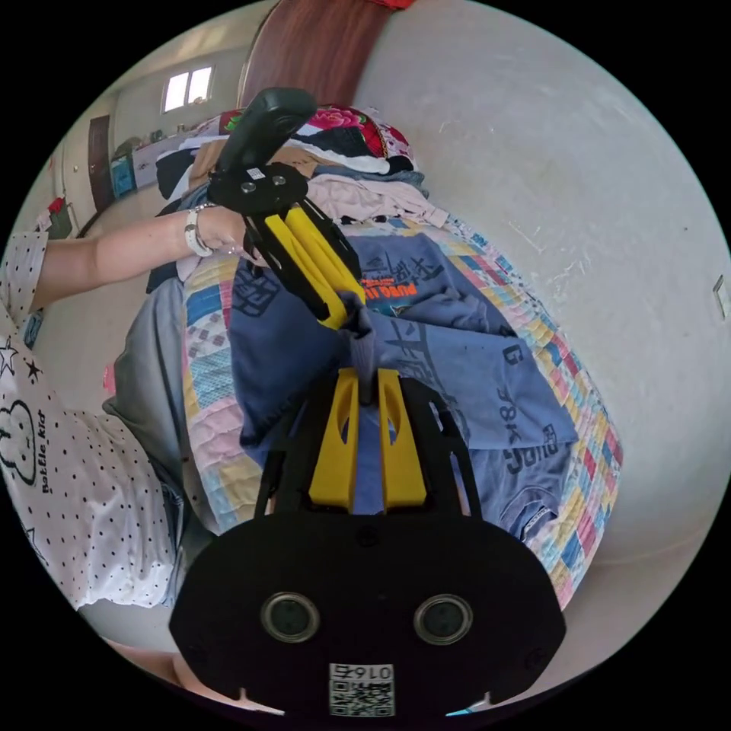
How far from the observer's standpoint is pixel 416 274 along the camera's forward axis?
0.451m

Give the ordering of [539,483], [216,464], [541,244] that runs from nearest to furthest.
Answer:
1. [216,464]
2. [539,483]
3. [541,244]

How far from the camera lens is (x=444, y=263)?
50.3 cm

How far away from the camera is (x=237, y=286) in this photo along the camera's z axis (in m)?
0.292

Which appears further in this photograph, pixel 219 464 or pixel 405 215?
pixel 405 215

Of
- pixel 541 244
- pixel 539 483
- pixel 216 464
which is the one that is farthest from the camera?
pixel 541 244

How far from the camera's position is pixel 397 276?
0.431m

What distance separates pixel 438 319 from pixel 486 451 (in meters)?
0.244

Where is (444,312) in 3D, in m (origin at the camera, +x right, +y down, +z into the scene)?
(0.148, -0.112, 0.386)

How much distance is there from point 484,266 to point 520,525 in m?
0.731

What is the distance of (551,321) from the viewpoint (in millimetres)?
558

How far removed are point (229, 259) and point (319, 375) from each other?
32.8cm

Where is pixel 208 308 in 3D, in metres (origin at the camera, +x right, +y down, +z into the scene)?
(-0.260, -0.101, 0.285)

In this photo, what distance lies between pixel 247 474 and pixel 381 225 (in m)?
0.690

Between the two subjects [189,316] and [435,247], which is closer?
[189,316]

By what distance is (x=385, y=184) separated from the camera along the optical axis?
1.915ft

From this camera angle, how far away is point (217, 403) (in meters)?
0.227

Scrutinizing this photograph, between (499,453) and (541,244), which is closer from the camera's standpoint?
(499,453)

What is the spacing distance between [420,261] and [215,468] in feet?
1.913

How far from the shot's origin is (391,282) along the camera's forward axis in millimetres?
415

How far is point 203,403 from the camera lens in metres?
0.225

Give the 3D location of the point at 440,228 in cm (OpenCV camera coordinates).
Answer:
(27.9, -53.8, 68.1)

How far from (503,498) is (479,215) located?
948 mm
